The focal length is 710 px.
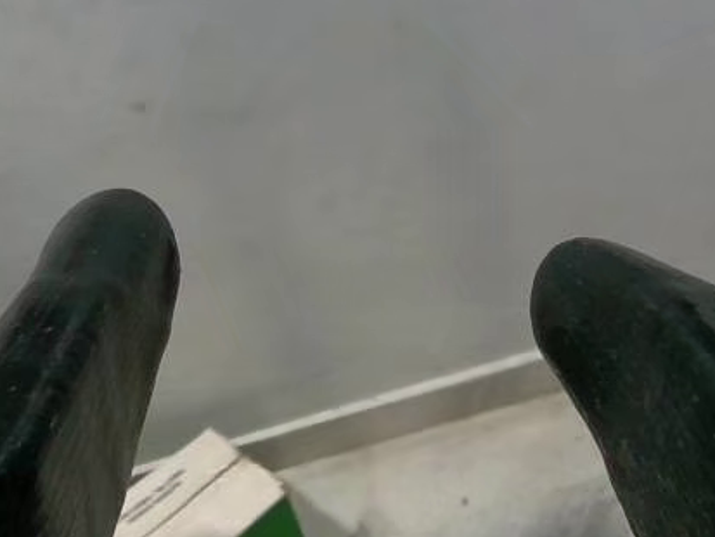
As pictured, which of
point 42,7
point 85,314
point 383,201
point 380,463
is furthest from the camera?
point 380,463

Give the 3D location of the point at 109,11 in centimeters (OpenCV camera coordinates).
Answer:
(-29.2, -30.4, 80.0)

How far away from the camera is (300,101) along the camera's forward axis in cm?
87.6

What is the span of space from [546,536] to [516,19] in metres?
0.674

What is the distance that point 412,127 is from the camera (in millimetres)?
912

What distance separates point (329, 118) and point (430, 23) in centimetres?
17.0

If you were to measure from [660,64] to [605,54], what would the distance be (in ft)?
0.255

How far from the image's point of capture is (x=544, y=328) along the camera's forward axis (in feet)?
0.352

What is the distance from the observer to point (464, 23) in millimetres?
858

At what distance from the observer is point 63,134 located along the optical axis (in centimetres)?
85.6

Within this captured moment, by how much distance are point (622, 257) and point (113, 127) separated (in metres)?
0.856

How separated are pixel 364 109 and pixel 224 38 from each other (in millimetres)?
196

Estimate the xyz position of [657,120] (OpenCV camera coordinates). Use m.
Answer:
(0.399, -0.199, 0.954)

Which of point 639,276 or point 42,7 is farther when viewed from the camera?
point 42,7

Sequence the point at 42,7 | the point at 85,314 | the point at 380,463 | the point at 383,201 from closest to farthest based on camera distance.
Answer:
the point at 85,314 → the point at 42,7 → the point at 383,201 → the point at 380,463

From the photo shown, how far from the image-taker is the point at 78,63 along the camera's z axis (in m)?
0.820

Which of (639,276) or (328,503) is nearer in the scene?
(639,276)

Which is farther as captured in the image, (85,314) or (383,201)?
(383,201)

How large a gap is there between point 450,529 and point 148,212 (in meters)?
1.011

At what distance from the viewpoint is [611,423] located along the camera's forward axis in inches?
3.42

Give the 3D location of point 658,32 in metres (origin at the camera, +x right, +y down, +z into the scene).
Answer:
(0.380, -0.299, 0.894)

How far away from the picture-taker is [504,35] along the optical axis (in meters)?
0.871

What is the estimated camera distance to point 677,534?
0.074 metres
